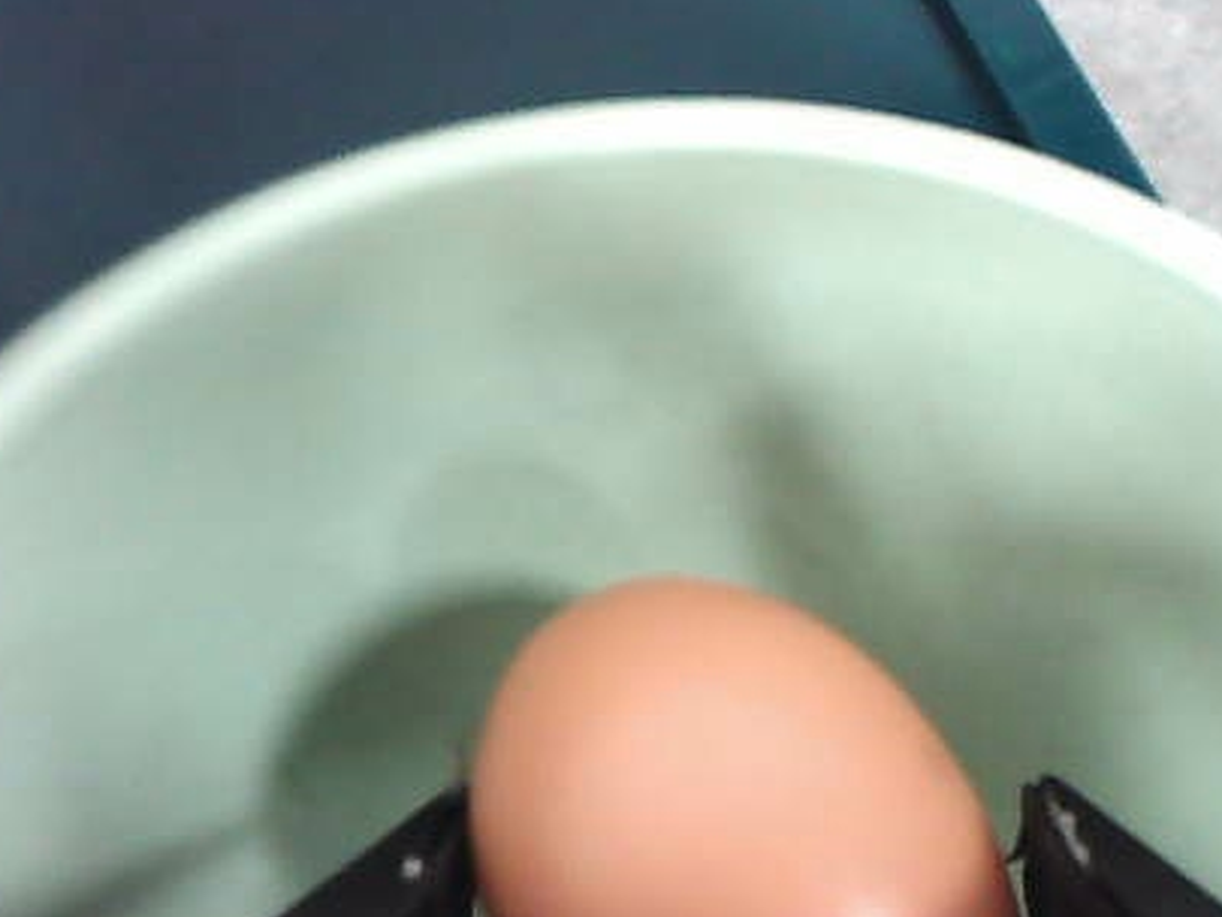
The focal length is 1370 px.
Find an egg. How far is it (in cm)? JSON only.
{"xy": [743, 882], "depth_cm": 9.8}
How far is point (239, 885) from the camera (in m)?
0.127
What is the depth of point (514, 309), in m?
0.108
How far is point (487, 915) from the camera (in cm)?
11.1
